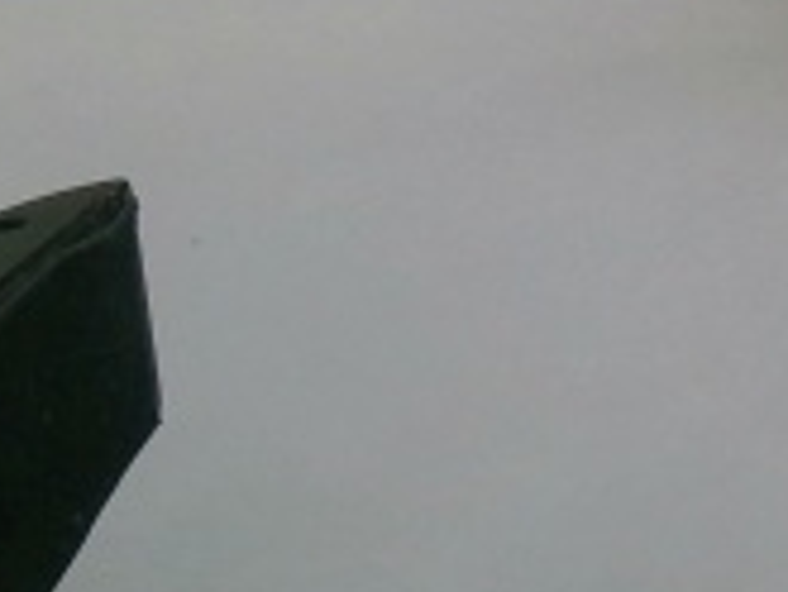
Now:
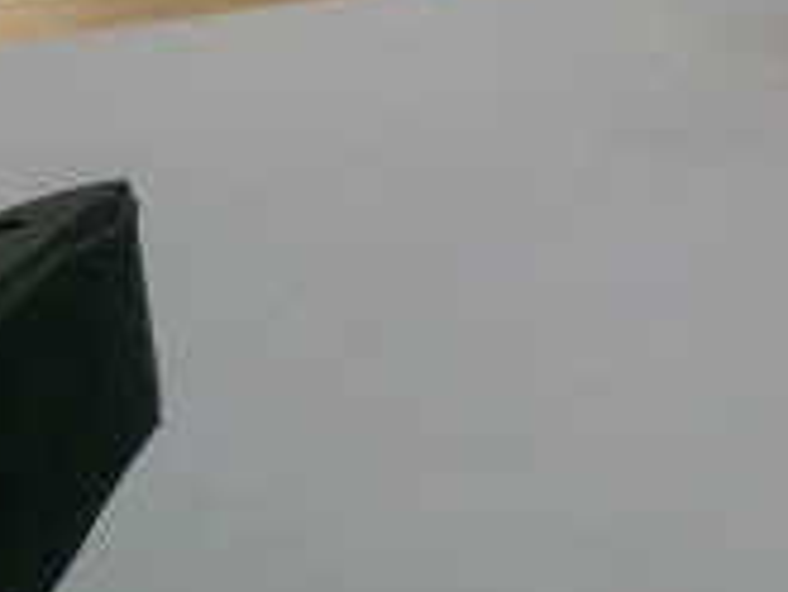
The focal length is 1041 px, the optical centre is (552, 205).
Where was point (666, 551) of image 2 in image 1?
[586, 532]
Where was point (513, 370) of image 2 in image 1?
[429, 334]
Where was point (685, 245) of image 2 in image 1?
[622, 195]
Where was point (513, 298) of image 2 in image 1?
[434, 255]
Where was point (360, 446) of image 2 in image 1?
[257, 422]
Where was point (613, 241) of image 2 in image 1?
[545, 191]
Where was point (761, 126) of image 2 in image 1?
[709, 66]
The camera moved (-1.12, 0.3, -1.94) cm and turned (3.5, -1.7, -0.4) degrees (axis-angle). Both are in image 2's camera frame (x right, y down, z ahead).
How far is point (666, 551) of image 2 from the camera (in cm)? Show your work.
In image 1: (586, 532)
Lens distortion: small
Without the rotation = (586, 532) rotated by (-3.5, 1.7, 0.4) degrees = (615, 604)
Shift in y = 604 - 551 = 53 px
Pixels from centre = 604 - 205 = 399 px
Depth = (focal length × move down - pixels from centre × move ahead) / shift = (1041 × 0.3 - 399 × (-1.94)) / 53 = (312.3 - (-774.06)) / 53 = 1086.36 / 53 = 20.5 cm
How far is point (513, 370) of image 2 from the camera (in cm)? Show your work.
In image 1: (429, 334)
Lens distortion: small
Without the rotation = (429, 334) rotated by (-3.5, 1.7, 0.4) degrees = (458, 398)
Shift in x = 458 - 513 = -55 px
Pixels from centre = 458 - 552 = -94 px
Depth = (focal length × move right - pixels from centre × move ahead) / shift = (1041 × (-1.12) - (-94) × (-1.94)) / (-55) = (-1165.92 - 182.36) / (-55) = -1348.28 / (-55) = 24.5 cm
